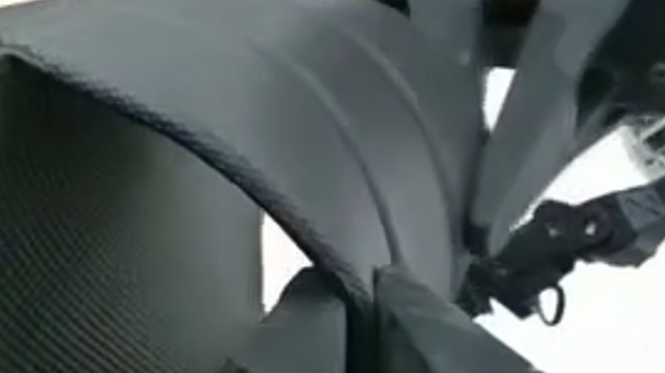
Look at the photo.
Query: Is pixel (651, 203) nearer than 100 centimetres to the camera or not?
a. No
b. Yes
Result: b
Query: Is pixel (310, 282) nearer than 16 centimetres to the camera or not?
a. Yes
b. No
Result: a
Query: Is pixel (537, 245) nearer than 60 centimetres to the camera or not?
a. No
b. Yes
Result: a
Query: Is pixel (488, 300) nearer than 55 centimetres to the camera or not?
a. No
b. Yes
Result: a
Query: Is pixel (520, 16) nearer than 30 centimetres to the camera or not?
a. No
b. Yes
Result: b
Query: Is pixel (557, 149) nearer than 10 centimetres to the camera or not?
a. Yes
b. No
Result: b
